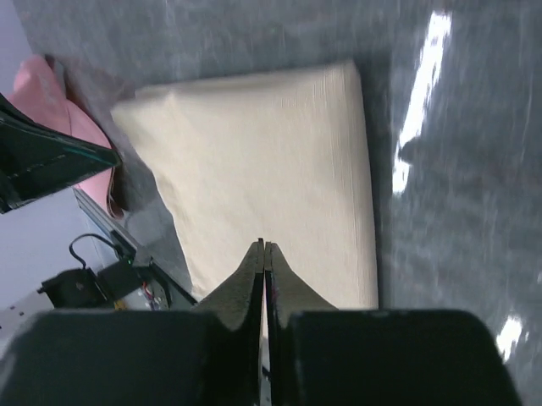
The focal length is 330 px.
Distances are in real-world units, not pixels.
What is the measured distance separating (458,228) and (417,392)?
147 millimetres

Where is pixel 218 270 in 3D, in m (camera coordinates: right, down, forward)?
(-0.056, 0.073, 0.365)

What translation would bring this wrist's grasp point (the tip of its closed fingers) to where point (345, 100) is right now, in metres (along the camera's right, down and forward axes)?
(0.038, -0.070, 0.008)

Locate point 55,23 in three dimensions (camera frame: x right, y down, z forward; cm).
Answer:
(-26.8, -22.6, 41.0)

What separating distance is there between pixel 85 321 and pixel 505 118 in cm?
14.8

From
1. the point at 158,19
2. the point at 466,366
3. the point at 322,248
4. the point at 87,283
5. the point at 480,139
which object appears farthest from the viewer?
the point at 87,283

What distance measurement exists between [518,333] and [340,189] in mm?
110

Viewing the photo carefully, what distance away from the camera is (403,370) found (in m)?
0.03

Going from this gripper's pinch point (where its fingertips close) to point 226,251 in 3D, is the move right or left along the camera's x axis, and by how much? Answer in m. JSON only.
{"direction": "left", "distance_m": 0.041}

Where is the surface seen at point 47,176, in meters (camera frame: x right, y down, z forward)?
(-0.183, -0.023, 0.270)

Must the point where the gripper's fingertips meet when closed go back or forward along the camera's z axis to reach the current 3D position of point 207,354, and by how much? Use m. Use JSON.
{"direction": "back", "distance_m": 0.114}

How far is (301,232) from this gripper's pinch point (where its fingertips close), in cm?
9.1

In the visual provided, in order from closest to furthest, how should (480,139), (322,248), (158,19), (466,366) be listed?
(466,366) → (480,139) → (322,248) → (158,19)

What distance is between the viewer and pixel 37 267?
78.6cm

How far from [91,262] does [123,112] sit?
709 mm

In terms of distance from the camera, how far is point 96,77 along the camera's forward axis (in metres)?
0.39

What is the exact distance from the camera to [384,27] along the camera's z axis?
0.14 meters

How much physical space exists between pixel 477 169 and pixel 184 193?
0.27 m

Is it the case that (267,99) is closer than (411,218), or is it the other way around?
(411,218)

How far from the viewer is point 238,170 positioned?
261 mm

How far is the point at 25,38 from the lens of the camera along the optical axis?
1.826 ft

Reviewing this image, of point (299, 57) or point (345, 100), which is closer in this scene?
point (345, 100)

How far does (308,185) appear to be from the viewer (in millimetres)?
211

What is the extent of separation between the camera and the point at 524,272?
0.14 meters

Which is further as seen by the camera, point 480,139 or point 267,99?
point 267,99

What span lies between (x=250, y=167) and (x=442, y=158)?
13.6 centimetres

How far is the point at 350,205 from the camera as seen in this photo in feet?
0.62
